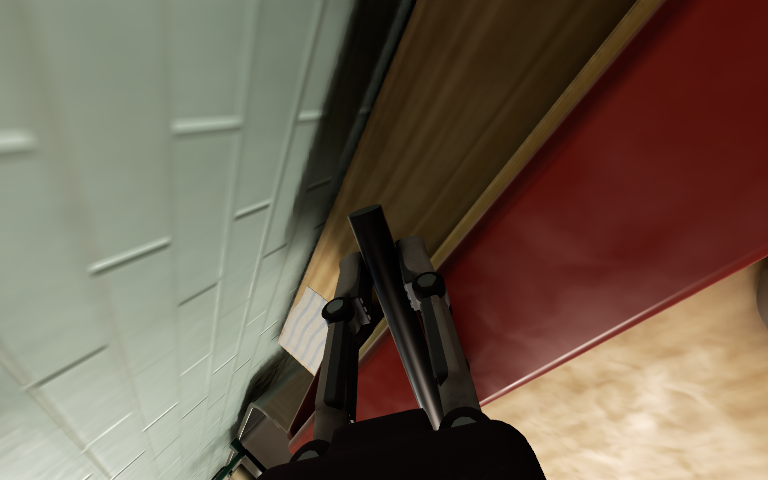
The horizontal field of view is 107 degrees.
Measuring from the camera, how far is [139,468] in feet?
2.08

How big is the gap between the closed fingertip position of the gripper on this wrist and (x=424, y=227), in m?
0.35

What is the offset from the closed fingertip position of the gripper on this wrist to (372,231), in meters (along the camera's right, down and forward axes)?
(-0.006, -0.020, -0.007)

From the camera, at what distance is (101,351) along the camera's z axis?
0.31 metres

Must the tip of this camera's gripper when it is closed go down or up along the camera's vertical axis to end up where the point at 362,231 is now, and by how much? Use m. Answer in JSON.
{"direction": "up", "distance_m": 0.020}

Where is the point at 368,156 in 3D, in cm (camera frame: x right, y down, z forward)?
(-2.5, -13.6, 46.2)

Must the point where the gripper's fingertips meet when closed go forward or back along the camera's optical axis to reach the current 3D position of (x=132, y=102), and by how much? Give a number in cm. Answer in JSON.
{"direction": "forward", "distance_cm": 5.7}

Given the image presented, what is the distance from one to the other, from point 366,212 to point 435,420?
4.67 inches

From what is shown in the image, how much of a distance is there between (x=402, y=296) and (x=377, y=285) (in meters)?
0.01

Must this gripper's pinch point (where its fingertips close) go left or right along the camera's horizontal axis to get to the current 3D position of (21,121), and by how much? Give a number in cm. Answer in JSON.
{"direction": "left", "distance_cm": 19.3}

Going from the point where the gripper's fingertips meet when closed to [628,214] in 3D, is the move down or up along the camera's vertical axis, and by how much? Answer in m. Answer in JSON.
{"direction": "up", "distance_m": 0.026}

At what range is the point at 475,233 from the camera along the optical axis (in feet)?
0.45

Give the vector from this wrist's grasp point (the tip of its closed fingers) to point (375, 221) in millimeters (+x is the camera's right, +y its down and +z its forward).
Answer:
(-4, -24, -8)

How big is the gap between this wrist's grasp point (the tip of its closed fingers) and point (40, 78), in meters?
0.20

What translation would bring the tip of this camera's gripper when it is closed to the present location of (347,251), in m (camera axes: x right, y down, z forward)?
(-0.074, 0.007, 0.444)

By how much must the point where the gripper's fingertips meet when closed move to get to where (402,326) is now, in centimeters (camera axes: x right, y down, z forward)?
(0.8, 2.5, 0.7)

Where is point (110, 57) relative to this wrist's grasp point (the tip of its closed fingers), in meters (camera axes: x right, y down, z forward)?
(-0.158, -0.121, 0.034)

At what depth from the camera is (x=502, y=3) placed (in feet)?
1.01

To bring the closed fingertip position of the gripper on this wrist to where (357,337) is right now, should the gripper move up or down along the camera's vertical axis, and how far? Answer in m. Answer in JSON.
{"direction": "down", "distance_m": 0.021}

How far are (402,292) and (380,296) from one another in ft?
0.03
